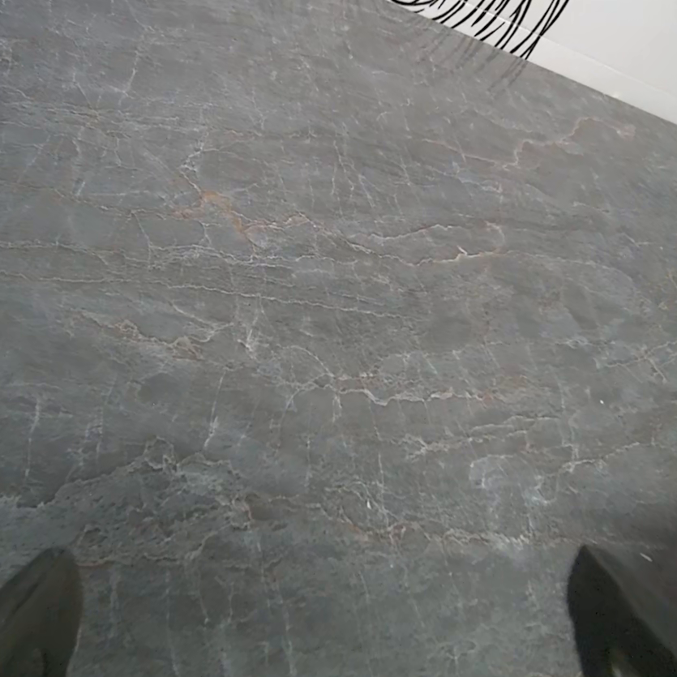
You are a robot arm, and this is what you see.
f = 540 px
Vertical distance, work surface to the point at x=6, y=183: 0.0 cm.
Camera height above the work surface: 20.8 cm.
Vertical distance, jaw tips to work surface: 10.9 cm.
